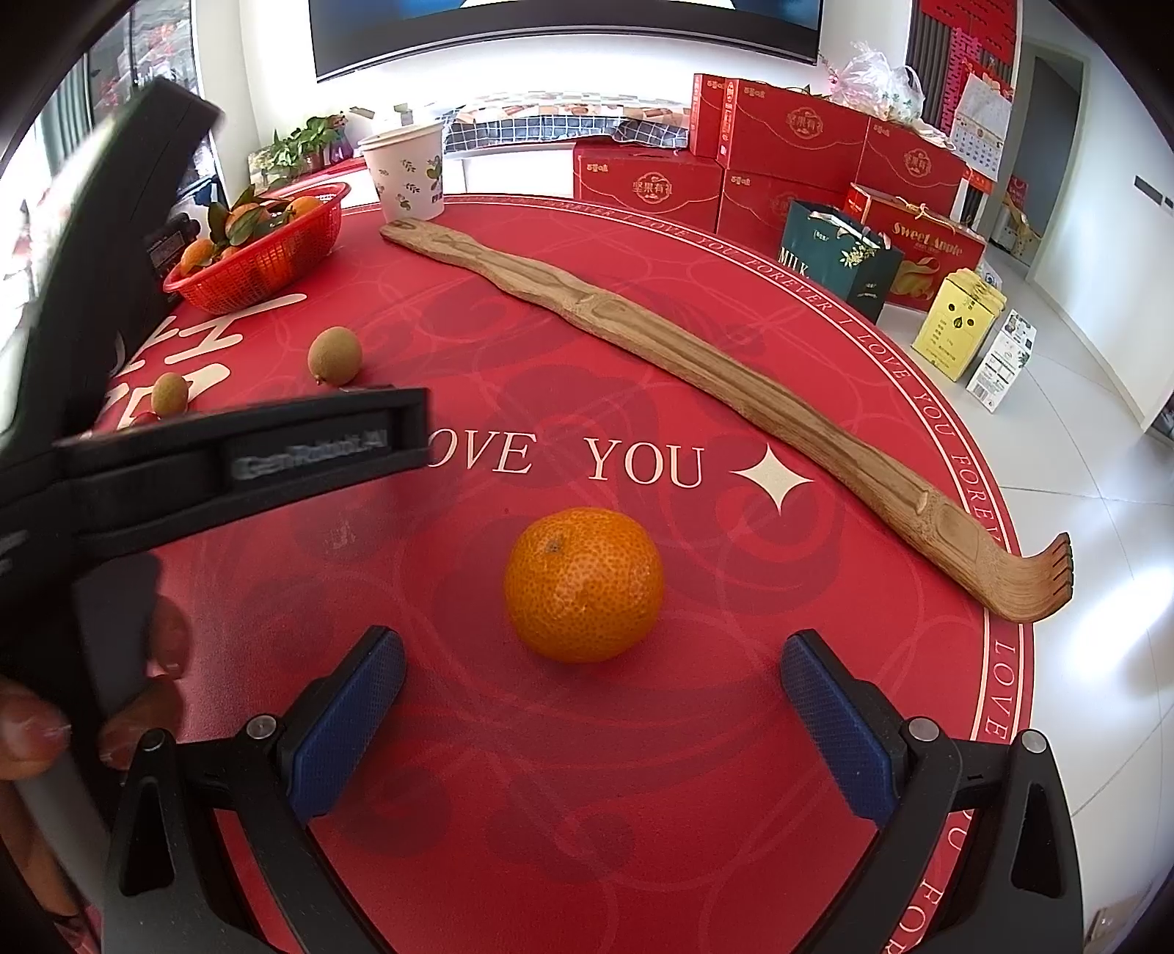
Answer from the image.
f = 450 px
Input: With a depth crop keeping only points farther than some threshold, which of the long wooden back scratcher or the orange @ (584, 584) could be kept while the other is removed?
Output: the long wooden back scratcher
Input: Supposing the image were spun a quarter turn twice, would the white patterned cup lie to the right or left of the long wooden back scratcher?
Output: right
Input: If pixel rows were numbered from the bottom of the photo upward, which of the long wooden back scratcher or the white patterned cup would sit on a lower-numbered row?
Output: the long wooden back scratcher
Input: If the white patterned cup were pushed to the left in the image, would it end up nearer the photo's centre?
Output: no
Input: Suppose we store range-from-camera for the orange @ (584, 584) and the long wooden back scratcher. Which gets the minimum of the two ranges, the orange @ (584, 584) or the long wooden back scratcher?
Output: the orange
